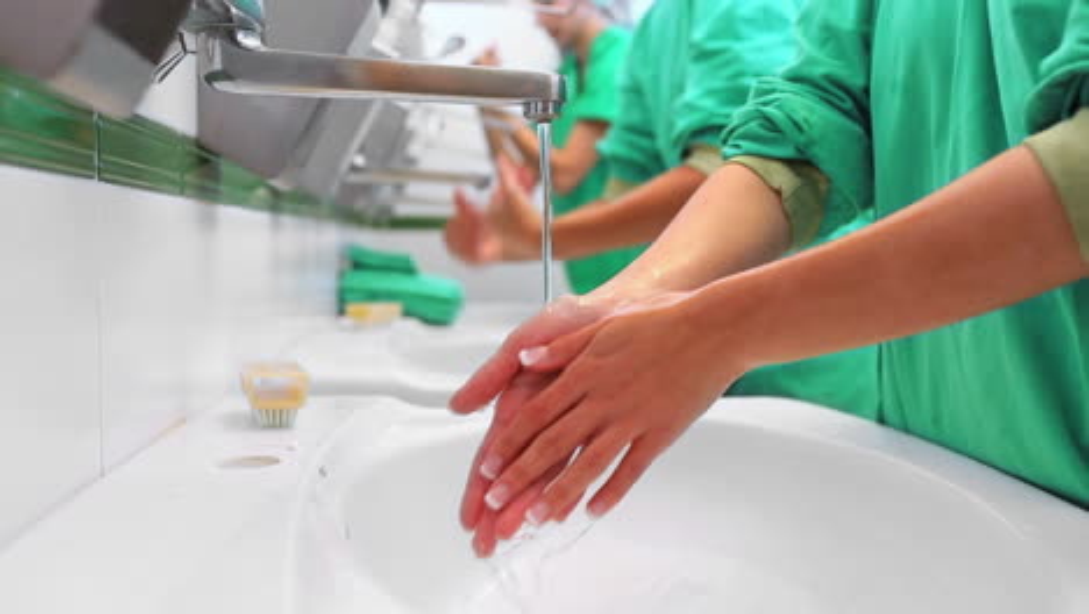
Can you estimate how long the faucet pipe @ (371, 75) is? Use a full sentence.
At its longest, the faucet pipe @ (371, 75) measures roughly 196 mm.

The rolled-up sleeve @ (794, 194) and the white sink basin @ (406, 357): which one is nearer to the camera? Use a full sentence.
Of the rolled-up sleeve @ (794, 194) and the white sink basin @ (406, 357), nearest the camera position is the rolled-up sleeve.

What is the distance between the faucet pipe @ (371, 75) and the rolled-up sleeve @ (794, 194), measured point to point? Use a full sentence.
The Euclidean distance from the faucet pipe @ (371, 75) to the rolled-up sleeve @ (794, 194) measures 327 mm.

